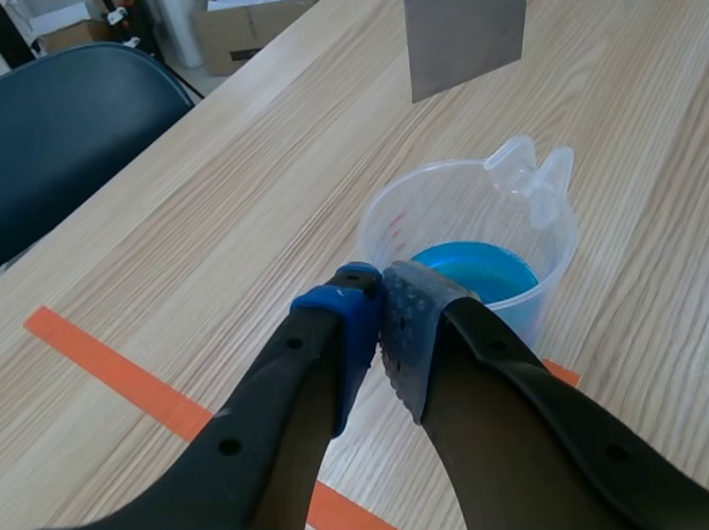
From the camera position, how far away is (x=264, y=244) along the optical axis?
37.8cm

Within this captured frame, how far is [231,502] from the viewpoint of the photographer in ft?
0.192

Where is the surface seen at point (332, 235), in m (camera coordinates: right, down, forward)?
(-0.015, -0.020, 0.374)

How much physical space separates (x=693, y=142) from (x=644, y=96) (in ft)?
0.206

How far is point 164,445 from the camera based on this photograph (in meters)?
0.282

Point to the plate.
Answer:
(465, 20)

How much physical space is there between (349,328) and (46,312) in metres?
0.341

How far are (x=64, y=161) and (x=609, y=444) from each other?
539 mm

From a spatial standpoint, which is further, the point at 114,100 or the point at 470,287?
the point at 114,100

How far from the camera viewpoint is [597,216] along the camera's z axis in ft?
1.133

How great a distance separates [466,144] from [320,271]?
15.8 centimetres

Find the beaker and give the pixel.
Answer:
(473, 263)

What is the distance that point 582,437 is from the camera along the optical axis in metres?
0.069

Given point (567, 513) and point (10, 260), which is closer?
point (567, 513)

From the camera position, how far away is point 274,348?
0.296 feet

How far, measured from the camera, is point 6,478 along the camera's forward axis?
0.930 ft

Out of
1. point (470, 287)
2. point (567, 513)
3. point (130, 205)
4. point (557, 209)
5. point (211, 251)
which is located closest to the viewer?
point (567, 513)

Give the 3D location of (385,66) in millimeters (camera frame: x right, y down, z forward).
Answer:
(29, -188, 515)

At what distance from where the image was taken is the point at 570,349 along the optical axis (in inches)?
11.25
